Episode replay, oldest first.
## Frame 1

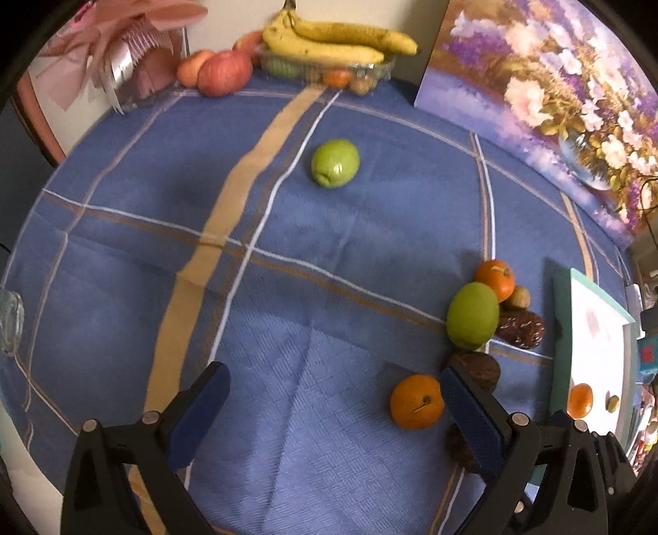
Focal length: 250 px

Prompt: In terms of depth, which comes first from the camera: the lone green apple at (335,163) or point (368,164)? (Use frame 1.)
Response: the lone green apple at (335,163)

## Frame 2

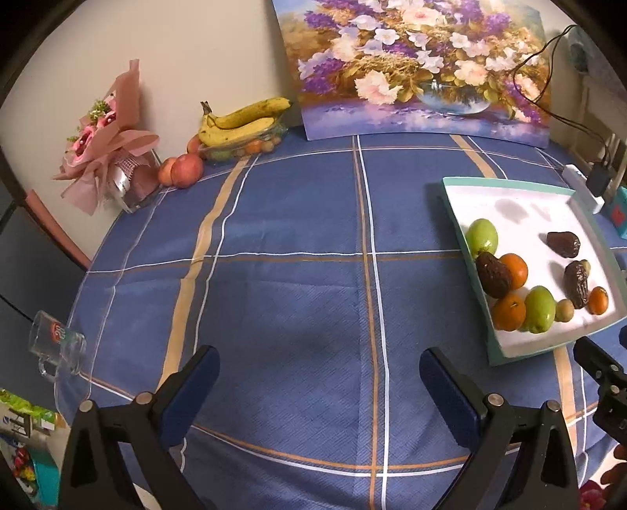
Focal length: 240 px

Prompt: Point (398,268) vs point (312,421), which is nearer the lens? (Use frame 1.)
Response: point (312,421)

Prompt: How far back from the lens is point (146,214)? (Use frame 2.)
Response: 44.1 centimeters

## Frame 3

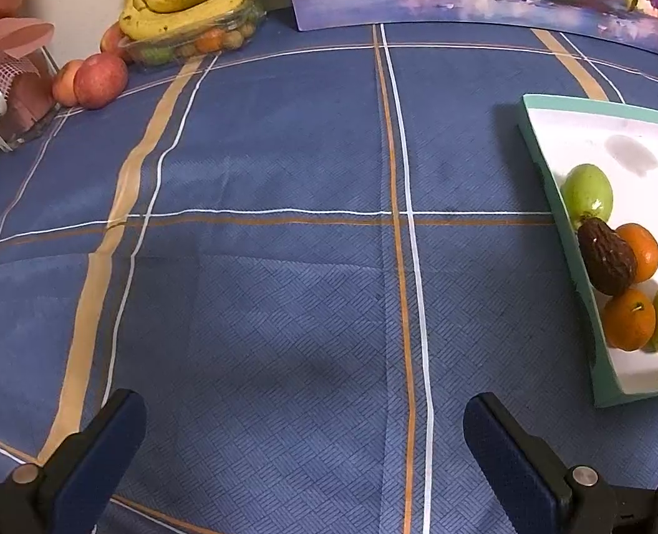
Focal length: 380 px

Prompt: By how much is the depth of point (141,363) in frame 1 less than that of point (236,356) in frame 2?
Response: 9.9 centimeters

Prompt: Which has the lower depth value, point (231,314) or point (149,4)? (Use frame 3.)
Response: point (231,314)

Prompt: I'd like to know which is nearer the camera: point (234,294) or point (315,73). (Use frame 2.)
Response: point (234,294)

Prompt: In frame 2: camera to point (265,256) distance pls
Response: 29.5 centimeters

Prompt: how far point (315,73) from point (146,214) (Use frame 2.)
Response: 46.7 centimeters

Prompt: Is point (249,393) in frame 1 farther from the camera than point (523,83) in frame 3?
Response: no

